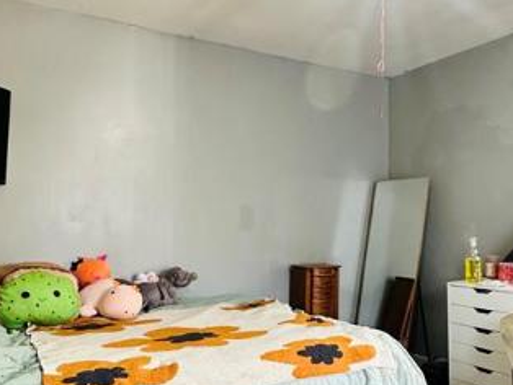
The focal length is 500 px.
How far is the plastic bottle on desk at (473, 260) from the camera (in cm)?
339.1
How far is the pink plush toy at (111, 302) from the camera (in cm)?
294.9
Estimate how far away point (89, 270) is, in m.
3.166
